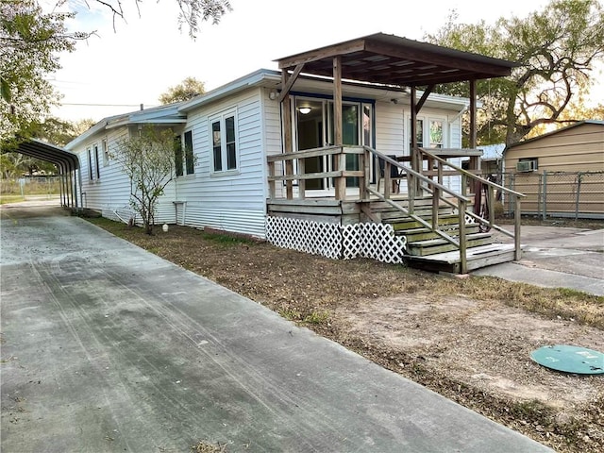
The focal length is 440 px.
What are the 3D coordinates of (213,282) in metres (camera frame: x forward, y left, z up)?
(5.93, 1.19, -0.76)

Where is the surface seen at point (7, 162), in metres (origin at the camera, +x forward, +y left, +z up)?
(2.76, 1.85, 0.40)

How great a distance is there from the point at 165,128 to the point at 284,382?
11.0m

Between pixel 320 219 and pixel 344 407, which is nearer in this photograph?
pixel 344 407

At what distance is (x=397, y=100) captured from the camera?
10664mm

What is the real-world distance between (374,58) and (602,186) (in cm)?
940

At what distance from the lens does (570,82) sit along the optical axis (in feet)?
73.3

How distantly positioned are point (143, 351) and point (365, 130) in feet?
26.4

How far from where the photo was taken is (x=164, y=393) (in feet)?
9.39

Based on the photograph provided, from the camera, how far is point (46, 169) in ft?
140

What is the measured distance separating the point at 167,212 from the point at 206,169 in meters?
2.53

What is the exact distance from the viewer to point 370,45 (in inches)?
256

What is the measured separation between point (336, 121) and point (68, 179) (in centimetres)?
1867

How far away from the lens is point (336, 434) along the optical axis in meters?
2.36

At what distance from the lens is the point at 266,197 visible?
360 inches

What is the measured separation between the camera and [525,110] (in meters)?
24.6

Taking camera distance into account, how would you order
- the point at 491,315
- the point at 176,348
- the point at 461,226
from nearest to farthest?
the point at 176,348
the point at 491,315
the point at 461,226

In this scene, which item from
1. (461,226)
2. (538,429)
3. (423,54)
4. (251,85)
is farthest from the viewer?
(251,85)

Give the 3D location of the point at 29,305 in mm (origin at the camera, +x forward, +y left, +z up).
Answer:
(4977, 3077, -891)

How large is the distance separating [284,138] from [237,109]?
5.40 feet

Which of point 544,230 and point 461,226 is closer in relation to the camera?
point 461,226

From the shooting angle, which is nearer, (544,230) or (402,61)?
(402,61)

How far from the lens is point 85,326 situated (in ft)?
13.8
